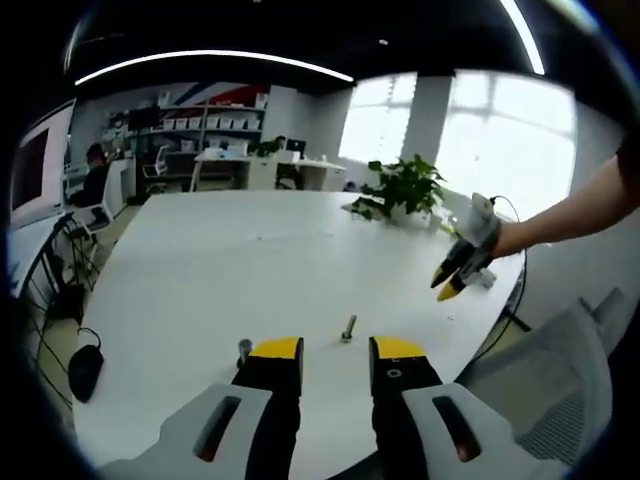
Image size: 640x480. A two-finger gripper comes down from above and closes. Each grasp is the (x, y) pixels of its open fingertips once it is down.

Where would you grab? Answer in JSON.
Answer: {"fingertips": [[340, 325], [358, 334]]}

